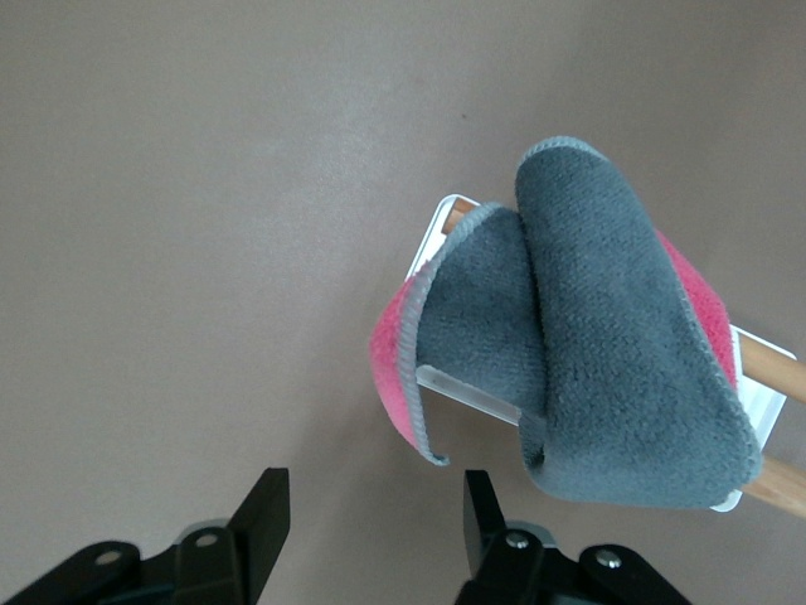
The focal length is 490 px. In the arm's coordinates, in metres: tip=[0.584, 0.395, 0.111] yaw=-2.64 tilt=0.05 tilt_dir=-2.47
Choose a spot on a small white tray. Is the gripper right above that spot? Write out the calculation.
Small white tray: at (762, 402)
Spot straight below the gripper: (379, 400)
Offset right in the image ≈ 0.231 m
Offset up in the image ≈ -0.009 m
Image right, in the arm's axes = (cos(yaw), sin(yaw)) = (cos(-2.64), sin(-2.64)) = (-0.877, -0.481)
Image up, in the arm's axes = (-sin(yaw), cos(yaw)) = (0.481, -0.877)
Move = offset right * image right + offset up * image up = 0.231 * (-0.877, -0.481) + (-0.009) * (0.481, -0.877) = (-0.207, -0.103) m
Target = tip + move = (0.584, 0.395) + (-0.207, -0.103) = (0.377, 0.292) m
Distance to move = sqrt((-0.207)^2 + (-0.103)^2) = 0.231 m
Lined up (within 0.02 m)? 0.231 >= 0.02, so no
